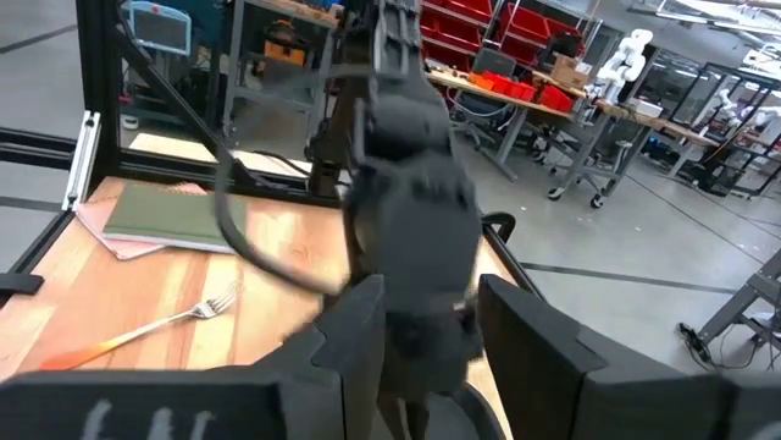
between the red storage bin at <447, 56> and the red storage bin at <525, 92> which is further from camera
red storage bin at <447, 56>
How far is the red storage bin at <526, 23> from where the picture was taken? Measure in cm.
437.8
